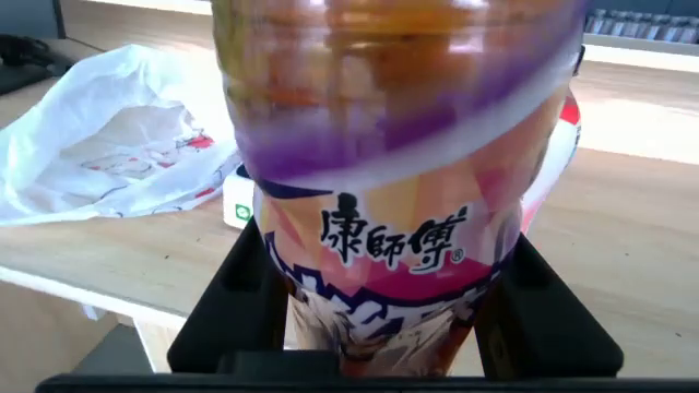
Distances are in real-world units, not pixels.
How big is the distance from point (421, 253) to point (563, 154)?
0.742 feet

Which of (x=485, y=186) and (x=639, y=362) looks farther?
(x=639, y=362)

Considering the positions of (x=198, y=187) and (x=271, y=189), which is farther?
(x=198, y=187)

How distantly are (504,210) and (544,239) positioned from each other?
385 millimetres

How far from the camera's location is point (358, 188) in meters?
0.062

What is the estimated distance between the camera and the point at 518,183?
6.9 cm

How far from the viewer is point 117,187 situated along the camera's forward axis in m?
0.416

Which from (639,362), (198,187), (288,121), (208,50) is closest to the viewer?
(288,121)

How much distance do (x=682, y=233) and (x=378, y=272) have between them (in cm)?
53.4

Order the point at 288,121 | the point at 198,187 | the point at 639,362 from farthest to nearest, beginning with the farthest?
1. the point at 198,187
2. the point at 639,362
3. the point at 288,121

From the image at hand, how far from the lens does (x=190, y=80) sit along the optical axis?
1.854 ft

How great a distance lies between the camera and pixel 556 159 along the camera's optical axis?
248 millimetres

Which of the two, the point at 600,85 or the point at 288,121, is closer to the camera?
the point at 288,121

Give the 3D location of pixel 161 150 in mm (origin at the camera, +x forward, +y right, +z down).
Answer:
(515, -268, -70)

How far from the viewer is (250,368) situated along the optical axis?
0.062m

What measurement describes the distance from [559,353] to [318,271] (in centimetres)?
4.8

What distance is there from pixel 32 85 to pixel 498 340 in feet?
3.039

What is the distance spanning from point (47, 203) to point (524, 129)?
1.519 ft

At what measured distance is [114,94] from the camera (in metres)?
0.530

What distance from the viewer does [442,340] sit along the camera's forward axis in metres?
0.086

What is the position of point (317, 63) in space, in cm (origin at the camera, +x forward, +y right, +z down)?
(5.4, -0.5, -2.0)

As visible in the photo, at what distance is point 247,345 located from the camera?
0.070 metres

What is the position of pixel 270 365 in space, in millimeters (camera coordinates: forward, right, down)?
(62, -14, 29)
